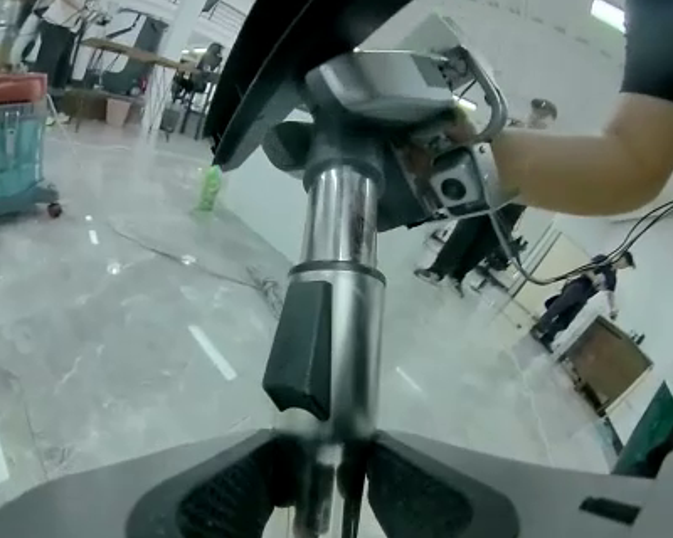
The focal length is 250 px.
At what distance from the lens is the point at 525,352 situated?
191.6 cm

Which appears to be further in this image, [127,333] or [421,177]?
[127,333]

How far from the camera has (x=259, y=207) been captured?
3.854 ft

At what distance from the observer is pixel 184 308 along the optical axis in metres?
0.56

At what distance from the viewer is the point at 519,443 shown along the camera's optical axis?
0.72 m

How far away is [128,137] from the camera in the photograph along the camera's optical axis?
1707 millimetres

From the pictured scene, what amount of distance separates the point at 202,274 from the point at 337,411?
0.73 m

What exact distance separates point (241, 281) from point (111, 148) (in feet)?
5.13

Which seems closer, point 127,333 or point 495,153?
point 495,153

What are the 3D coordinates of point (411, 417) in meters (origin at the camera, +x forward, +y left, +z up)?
(0.609, -0.210, -0.400)

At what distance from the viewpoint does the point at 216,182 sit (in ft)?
3.57

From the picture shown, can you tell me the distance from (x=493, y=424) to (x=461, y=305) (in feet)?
4.41

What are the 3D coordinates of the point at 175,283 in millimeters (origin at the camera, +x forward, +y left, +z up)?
(615, 432, -29)

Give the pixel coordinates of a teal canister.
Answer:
(4, 160)

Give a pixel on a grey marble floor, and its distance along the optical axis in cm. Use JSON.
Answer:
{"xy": [105, 337], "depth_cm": 37.9}

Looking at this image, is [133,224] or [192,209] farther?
[192,209]

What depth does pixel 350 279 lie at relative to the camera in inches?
4.11

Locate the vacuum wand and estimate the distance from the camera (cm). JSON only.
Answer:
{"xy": [337, 246], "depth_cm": 10.9}

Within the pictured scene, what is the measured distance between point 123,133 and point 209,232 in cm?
192.7

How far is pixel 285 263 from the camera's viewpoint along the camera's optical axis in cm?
104.7
